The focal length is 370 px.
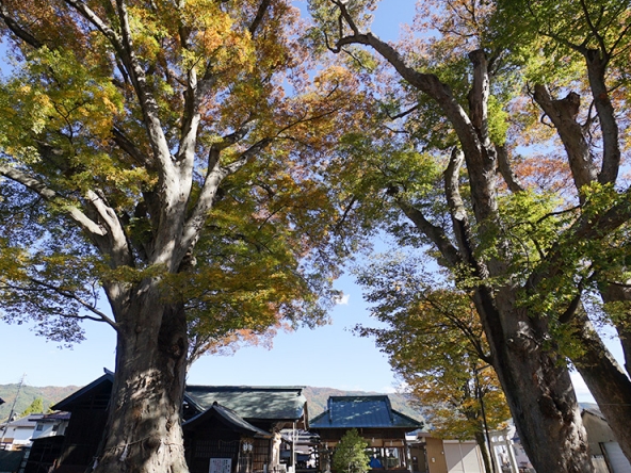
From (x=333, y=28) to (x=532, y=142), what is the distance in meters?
7.56

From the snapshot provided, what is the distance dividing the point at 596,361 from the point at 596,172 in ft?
12.1

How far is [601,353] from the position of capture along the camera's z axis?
278 inches

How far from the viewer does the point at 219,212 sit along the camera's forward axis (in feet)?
29.5

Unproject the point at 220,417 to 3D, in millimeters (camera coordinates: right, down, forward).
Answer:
(-4002, 7416, 15156)

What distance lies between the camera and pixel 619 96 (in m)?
10.0

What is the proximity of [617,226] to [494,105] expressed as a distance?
4.71 metres

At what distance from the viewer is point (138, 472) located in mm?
5332

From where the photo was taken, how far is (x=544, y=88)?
8919 mm

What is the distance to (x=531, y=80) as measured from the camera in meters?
8.31

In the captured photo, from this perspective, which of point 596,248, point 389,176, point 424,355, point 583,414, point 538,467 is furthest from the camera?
point 583,414

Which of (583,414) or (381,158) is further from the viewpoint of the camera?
(583,414)

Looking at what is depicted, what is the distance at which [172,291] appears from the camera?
21.4 ft

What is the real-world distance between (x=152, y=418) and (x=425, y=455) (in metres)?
30.8

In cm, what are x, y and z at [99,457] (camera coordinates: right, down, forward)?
(-330, 335, 547)

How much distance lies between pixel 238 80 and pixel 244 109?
2.68 feet

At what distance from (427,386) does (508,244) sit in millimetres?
16708

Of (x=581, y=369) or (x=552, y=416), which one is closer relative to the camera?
(x=552, y=416)

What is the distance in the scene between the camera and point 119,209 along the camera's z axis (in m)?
9.04

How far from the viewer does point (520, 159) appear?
12878 millimetres

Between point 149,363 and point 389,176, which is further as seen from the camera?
point 389,176

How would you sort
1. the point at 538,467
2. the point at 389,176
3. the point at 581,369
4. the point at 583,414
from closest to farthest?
1. the point at 538,467
2. the point at 581,369
3. the point at 389,176
4. the point at 583,414

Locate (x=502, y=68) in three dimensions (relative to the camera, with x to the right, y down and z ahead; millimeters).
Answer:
(4725, -4307, 9502)
